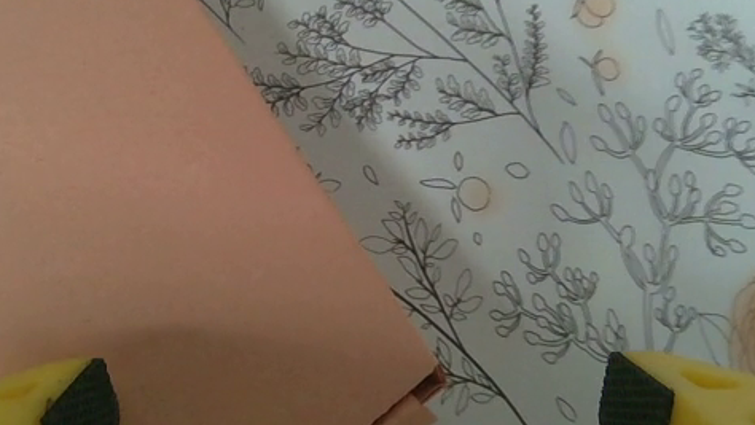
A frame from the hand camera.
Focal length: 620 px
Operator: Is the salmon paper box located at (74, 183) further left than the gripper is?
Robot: Yes.
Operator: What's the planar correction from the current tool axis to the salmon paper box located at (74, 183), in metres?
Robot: Left 0.048 m, up 0.022 m.
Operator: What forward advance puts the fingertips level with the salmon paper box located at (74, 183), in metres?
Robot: 0.023 m.
